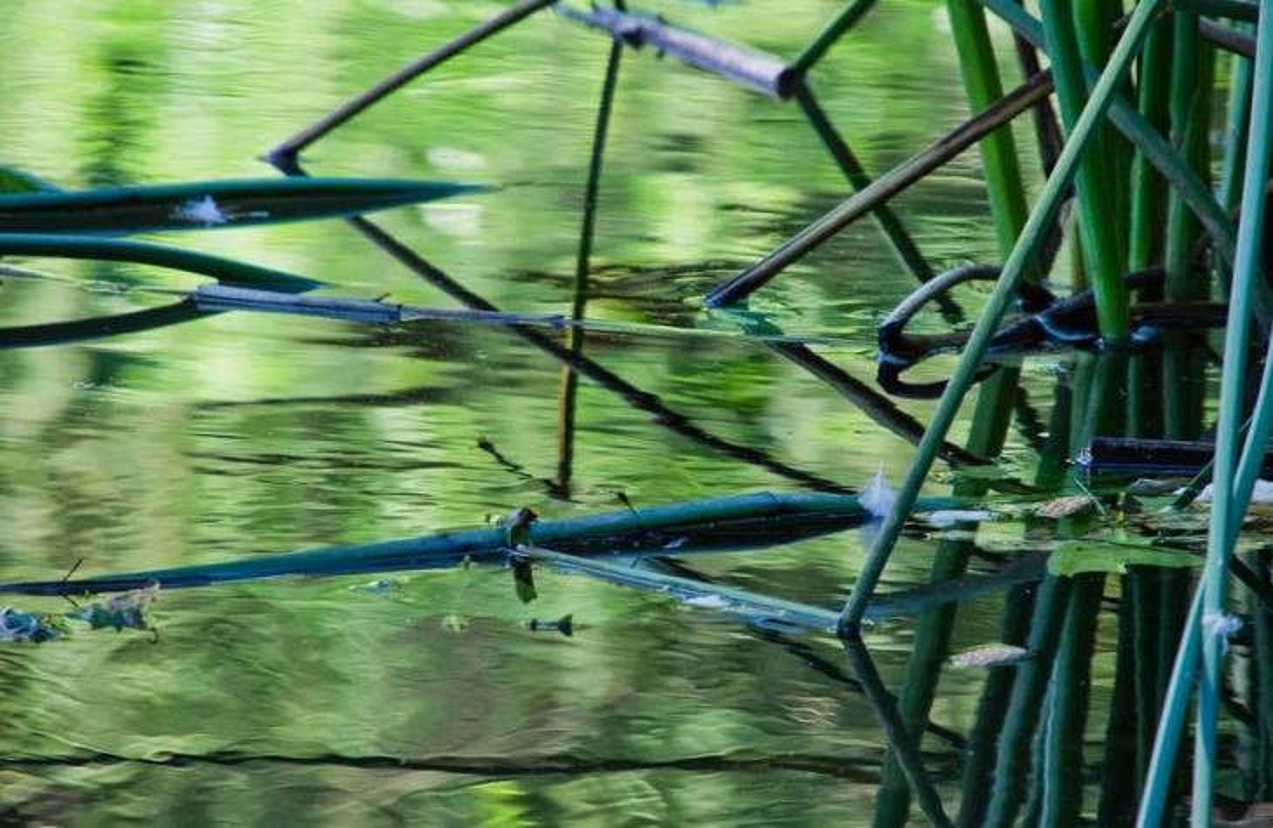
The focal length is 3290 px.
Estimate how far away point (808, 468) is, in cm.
147.1
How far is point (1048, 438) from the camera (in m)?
1.545
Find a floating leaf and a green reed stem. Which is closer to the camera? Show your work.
Floating leaf: pixel (1113, 556), depth ≈ 134.2 cm
Green reed stem: pixel (1188, 149), depth ≈ 171.1 cm
Compare the depths: 134.2 < 171.1
Answer: floating leaf
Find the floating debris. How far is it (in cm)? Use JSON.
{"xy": [121, 610], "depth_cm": 122.7}
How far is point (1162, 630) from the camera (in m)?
1.266
